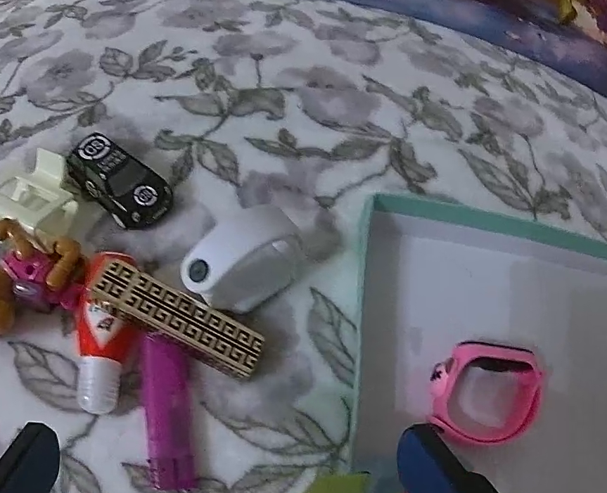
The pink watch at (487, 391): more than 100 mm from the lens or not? yep
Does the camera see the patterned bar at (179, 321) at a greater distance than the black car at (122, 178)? nope
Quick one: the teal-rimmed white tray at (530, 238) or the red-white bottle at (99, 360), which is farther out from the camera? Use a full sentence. Checking the red-white bottle at (99, 360) against the teal-rimmed white tray at (530, 238), the farther from the camera turns out to be the teal-rimmed white tray.
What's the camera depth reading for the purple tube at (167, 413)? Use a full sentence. Relative to the camera, the purple tube at (167, 413) sits at a depth of 170 mm.
